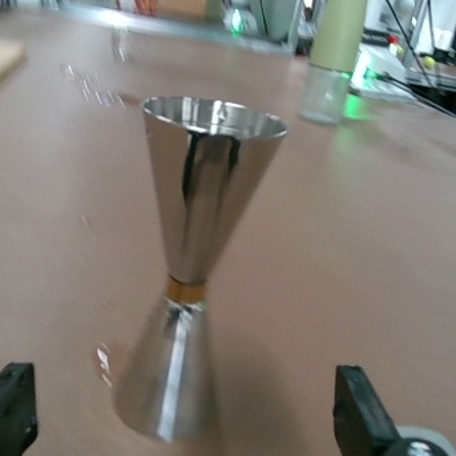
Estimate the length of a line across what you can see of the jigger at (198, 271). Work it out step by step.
True span ≈ 12.6 cm
Edge pixels: (182, 437), (216, 101)
Apparent span = √((216 − 182)² + (437 − 101)²) = 338 px
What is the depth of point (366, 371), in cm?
24.1
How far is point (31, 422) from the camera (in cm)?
14.8
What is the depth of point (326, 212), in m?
0.434
